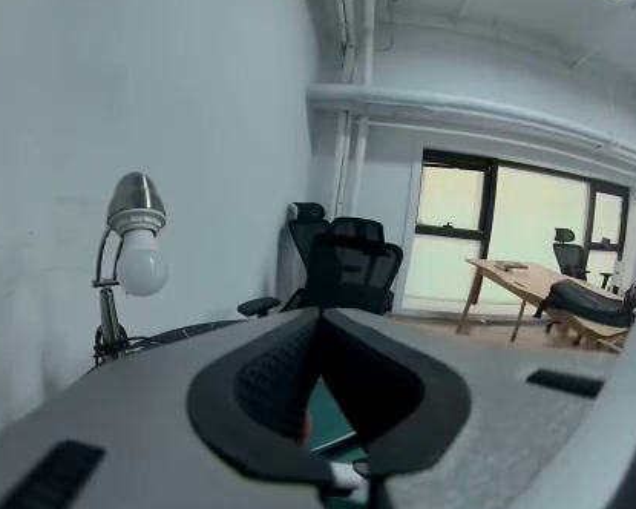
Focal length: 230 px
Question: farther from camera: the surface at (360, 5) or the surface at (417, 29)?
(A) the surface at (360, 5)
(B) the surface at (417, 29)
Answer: (B) the surface at (417, 29)

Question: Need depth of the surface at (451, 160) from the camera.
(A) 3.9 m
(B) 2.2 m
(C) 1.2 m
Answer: (B) 2.2 m

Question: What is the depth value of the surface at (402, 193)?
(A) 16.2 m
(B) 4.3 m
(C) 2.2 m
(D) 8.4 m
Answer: (C) 2.2 m

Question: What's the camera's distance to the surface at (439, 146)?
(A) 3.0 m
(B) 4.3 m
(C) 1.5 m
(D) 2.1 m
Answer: (D) 2.1 m

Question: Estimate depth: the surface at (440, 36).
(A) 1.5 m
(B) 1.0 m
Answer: (A) 1.5 m

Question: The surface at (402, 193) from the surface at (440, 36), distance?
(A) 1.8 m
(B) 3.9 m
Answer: (A) 1.8 m

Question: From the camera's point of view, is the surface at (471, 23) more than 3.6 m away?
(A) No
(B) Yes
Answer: (A) No

